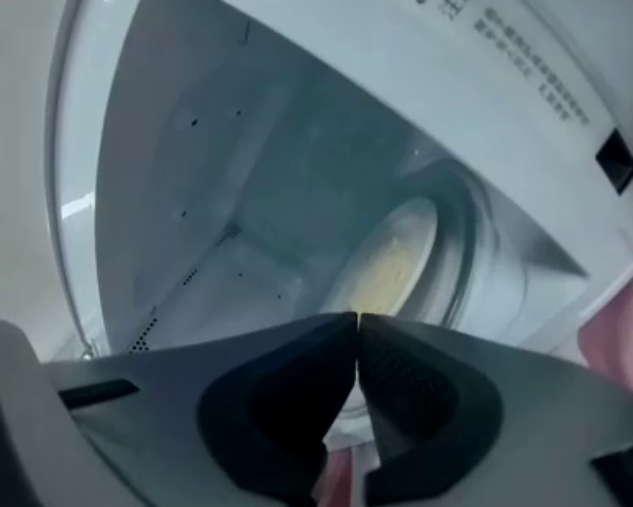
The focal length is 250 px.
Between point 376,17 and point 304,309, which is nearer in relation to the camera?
point 376,17

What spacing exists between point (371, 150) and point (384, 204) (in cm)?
8.0

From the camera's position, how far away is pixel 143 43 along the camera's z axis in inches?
1.94

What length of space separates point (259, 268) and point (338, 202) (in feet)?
0.505

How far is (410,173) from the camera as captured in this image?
0.283m

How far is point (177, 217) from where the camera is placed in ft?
0.742

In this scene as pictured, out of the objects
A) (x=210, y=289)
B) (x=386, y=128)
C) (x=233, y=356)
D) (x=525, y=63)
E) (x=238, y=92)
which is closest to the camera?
(x=525, y=63)

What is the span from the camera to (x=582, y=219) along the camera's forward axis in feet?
0.164

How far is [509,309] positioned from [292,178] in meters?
0.296

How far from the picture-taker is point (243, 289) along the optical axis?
0.354 meters

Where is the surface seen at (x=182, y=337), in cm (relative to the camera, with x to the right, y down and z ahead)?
(-14.1, 9.3, 26.0)

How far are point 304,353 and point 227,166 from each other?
0.775 feet

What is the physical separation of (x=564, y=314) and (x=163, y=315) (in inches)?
12.50

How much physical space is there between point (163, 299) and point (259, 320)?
0.125m

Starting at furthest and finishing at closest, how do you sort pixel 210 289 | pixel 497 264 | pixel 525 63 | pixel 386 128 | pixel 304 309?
1. pixel 304 309
2. pixel 210 289
3. pixel 386 128
4. pixel 497 264
5. pixel 525 63

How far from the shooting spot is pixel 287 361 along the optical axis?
78 millimetres

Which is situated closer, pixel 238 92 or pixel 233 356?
pixel 233 356

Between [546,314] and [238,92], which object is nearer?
[546,314]

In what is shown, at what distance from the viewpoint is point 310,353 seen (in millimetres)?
86

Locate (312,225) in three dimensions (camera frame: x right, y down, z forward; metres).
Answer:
(-0.007, -0.041, 0.374)

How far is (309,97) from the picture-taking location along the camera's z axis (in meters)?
0.257

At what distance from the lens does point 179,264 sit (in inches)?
10.71

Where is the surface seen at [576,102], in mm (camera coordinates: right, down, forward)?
(63, -32, 32)
